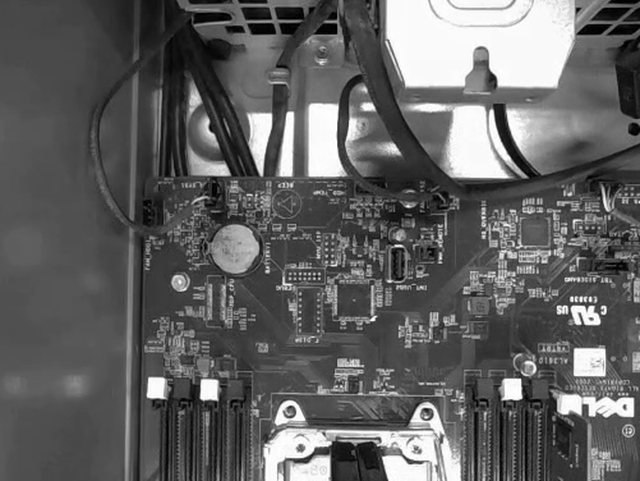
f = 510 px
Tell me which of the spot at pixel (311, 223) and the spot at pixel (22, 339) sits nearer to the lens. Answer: The spot at pixel (22, 339).
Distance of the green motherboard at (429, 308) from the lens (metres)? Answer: 0.206 m.
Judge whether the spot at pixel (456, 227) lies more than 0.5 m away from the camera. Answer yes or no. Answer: No.
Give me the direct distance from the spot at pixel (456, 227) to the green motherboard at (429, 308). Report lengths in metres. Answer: 0.035 m.
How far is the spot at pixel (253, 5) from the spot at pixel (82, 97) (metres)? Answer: 0.074 m.
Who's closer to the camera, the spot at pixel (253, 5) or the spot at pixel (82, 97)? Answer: The spot at pixel (82, 97).
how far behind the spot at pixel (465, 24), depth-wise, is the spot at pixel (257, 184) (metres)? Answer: 0.084 m.
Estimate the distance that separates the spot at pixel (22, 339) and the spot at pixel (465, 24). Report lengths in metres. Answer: 0.144 m.
